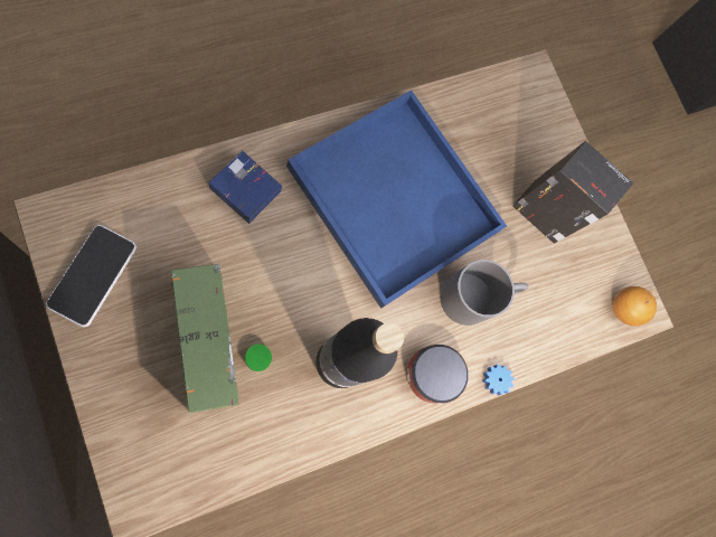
Euclidean distance the spot at pixel (397, 106) to the cap at (257, 357) ... 463 millimetres.
depth reading for the cap at (257, 357) ... 942 millimetres.
the box at (573, 194)–the mug at (479, 292) distance ... 202 millimetres.
the box at (573, 194) z distance from camera ... 956 millimetres.
spatial distance the spot at pixel (104, 242) to the spot at pixel (397, 166) ... 465 millimetres.
the spot at pixel (397, 106) camera range ... 1082 millimetres.
estimated depth of the spot at pixel (587, 195) ... 937 millimetres.
the mug at (479, 292) camera range ... 1041 millimetres.
